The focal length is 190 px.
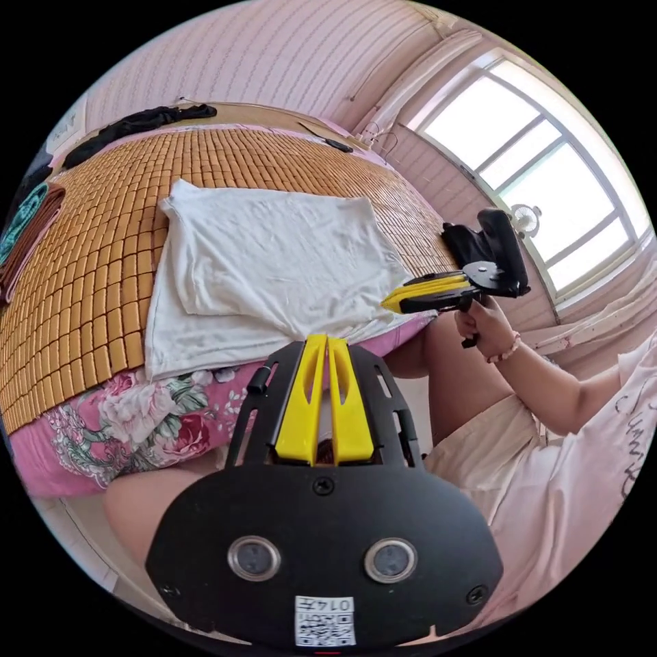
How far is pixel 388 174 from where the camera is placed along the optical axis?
894 mm

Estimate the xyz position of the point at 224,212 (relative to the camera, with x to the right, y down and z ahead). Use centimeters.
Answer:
(-18.7, -21.5, 26.8)

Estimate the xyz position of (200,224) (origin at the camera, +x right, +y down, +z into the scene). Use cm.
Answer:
(-19.5, -16.3, 22.0)

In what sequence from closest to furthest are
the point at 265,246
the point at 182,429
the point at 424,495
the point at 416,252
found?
the point at 424,495
the point at 182,429
the point at 265,246
the point at 416,252

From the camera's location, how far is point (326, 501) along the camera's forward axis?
4.1 centimetres

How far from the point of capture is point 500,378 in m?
0.285

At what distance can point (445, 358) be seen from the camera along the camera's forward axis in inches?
14.56

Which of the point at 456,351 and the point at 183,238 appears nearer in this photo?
the point at 183,238

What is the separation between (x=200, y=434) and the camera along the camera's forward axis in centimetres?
16.9

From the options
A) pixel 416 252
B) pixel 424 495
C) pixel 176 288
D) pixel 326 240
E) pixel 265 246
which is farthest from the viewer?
pixel 416 252

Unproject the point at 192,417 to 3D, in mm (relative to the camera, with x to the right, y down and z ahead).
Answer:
(-149, 89, 164)

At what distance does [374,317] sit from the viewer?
0.327 metres

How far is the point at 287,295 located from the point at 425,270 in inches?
17.65

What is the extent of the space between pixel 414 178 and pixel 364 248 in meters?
1.814

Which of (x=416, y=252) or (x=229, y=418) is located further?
(x=416, y=252)

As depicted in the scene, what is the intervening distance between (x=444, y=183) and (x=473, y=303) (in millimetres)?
1889

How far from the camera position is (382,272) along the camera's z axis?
1.266 feet

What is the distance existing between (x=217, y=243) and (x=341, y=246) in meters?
0.231

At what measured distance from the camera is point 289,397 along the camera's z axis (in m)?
0.080

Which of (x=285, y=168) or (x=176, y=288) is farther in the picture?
(x=285, y=168)

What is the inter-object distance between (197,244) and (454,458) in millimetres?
517

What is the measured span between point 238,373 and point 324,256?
9.57 inches

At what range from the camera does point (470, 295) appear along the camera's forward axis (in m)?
0.177
